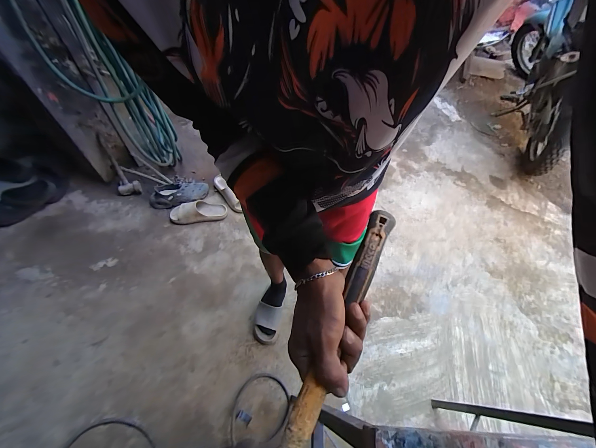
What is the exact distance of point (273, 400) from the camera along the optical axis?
961 millimetres

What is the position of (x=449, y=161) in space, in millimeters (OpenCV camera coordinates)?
(1064, -440, 1819)

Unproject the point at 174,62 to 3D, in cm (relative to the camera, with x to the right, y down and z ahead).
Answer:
(-10.1, -13.2, 21.1)

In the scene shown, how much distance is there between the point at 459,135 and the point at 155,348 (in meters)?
2.34

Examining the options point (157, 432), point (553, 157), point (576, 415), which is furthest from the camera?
point (553, 157)

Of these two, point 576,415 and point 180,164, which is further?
point 180,164

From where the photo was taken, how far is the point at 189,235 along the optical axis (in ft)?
4.42

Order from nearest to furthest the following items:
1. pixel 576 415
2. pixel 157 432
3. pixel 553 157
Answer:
pixel 157 432 → pixel 576 415 → pixel 553 157

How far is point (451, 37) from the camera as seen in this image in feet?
0.50

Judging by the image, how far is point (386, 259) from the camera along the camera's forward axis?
1348mm

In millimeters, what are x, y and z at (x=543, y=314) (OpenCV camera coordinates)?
(1155, 428, 1217)

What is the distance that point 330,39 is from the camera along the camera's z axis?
18.8 cm

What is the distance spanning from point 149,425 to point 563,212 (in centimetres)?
234.2

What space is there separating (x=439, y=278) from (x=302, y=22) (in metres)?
1.42

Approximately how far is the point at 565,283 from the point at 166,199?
2.09 meters

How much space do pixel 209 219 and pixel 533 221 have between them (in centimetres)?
188.9

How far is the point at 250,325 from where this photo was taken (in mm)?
1119

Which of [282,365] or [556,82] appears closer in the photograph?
[282,365]

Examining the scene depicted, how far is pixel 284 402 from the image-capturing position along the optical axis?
969 mm

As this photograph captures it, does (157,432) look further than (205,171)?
No

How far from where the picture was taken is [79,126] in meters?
1.29

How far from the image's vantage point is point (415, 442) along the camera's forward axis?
0.26 metres

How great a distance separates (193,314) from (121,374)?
304 millimetres
